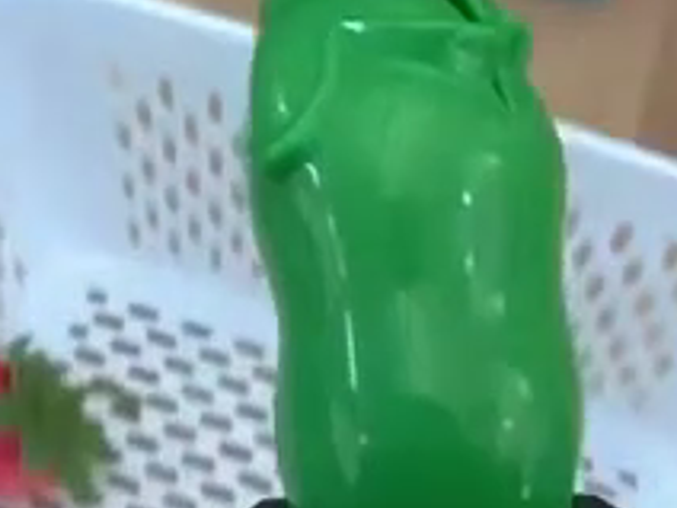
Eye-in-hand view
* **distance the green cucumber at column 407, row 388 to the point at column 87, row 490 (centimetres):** 17
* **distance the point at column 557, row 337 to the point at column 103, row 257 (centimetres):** 20
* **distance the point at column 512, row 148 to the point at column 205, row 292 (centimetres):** 19
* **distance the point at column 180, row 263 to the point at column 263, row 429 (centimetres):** 5
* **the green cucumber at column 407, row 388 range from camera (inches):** 3
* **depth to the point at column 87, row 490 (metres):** 0.23
